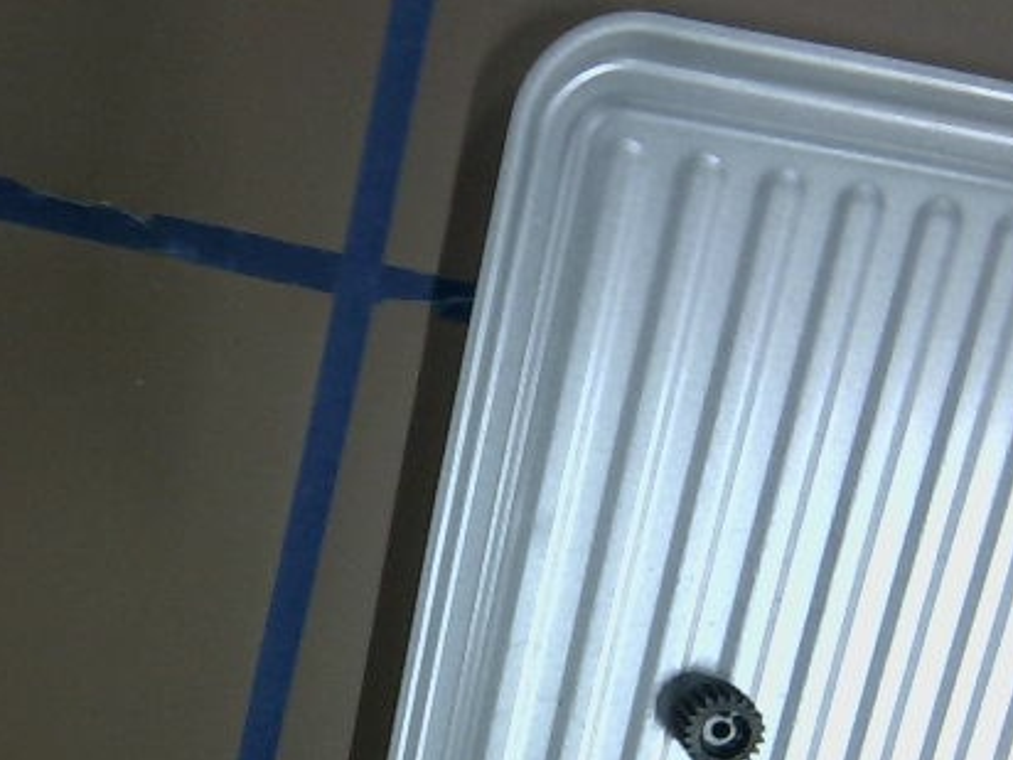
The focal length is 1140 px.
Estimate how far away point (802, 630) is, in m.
0.30
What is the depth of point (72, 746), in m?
0.30
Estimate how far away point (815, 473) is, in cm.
29.4
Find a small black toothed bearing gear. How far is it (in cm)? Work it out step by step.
Location: (716, 724)
Edges: (680, 689), (748, 756)
Apparent size = sqrt((748 - 680)^2 + (756 - 689)^2) = 95 px
Actual size: about 2.4 cm
Depth = focal length * actual size / apparent size = 1140 * 2.4 / 95 = 28.8 cm
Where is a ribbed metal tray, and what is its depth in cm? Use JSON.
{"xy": [810, 431], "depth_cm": 29.1}
